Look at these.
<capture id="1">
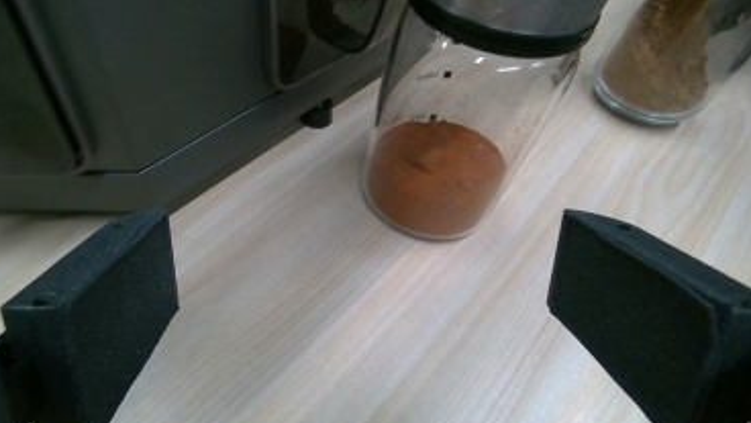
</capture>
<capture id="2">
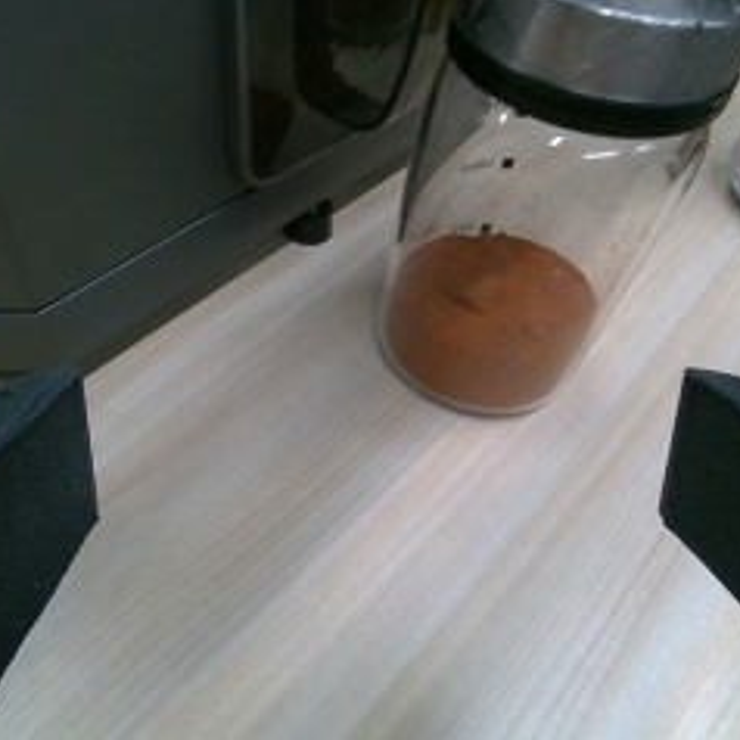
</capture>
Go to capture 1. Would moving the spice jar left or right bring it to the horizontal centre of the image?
Left
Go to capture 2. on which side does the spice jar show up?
Right
